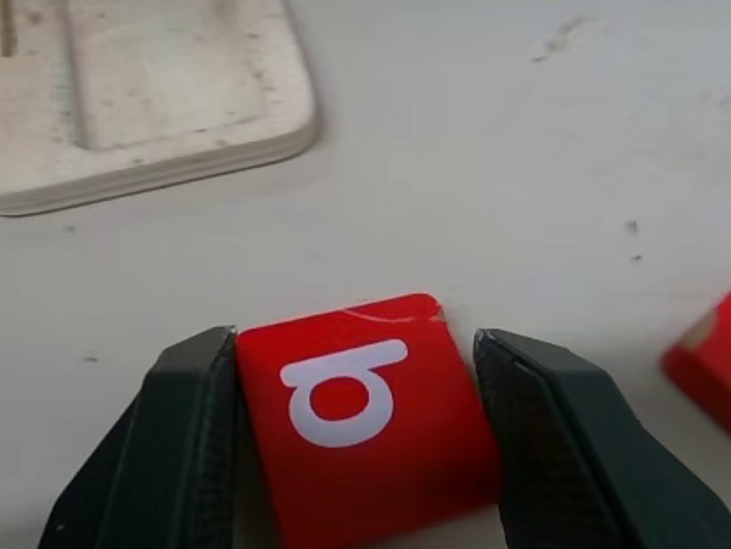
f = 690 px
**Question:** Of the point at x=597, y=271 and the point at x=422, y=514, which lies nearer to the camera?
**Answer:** point at x=422, y=514

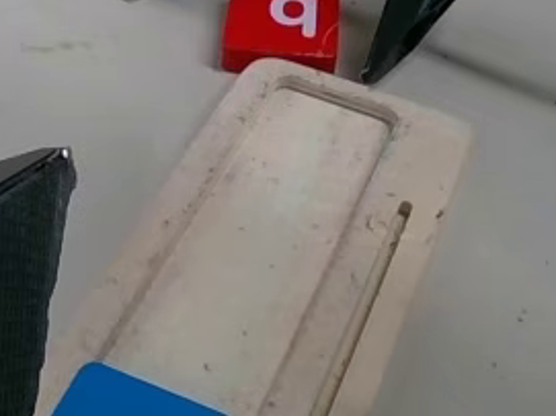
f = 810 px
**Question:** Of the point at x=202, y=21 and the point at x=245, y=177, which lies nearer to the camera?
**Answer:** point at x=245, y=177

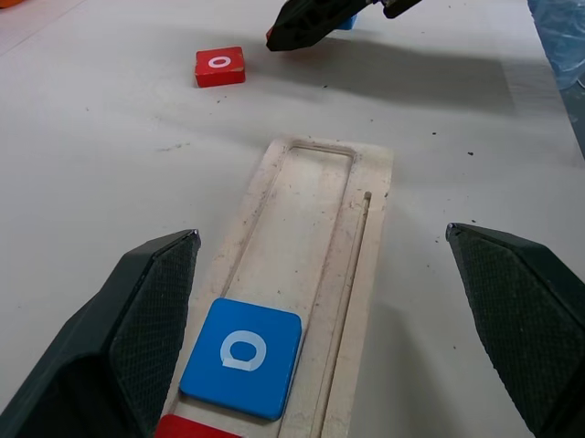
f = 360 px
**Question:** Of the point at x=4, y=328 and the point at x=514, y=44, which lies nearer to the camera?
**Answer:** point at x=4, y=328

